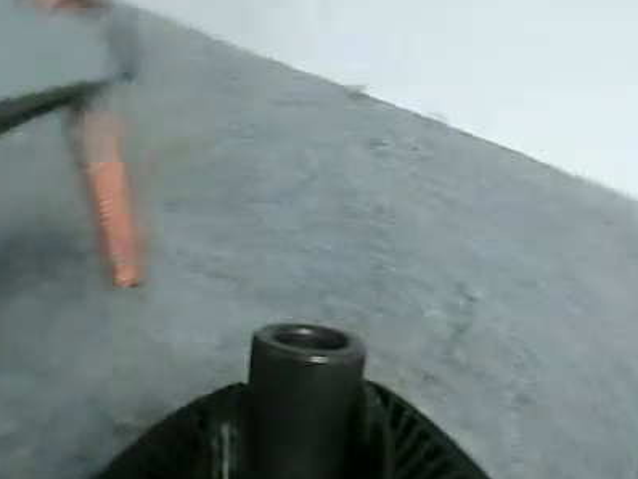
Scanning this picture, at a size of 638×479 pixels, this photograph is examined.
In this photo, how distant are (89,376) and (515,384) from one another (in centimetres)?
17.0

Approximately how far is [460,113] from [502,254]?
0.147 metres

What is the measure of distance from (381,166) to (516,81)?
10.9 cm

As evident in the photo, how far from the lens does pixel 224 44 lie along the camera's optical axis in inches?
22.02

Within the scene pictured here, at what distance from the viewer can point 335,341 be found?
131 mm

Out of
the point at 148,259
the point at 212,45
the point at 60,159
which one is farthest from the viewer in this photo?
the point at 212,45

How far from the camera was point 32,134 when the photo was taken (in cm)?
40.7

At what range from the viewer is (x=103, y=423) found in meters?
0.251

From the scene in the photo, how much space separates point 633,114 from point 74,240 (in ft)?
1.080

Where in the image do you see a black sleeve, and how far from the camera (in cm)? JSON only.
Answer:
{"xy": [299, 425], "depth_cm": 11.7}

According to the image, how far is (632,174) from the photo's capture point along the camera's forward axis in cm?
45.5

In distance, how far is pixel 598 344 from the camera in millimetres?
332

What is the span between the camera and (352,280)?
1.121 ft

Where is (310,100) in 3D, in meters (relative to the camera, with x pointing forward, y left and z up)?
(0.500, 0.005, 0.095)

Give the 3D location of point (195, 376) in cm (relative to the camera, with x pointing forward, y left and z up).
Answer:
(27.5, 4.7, -5.2)

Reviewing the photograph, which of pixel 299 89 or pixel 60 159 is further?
pixel 299 89

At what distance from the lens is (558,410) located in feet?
0.961

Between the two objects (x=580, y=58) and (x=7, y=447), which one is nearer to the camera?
(x=7, y=447)
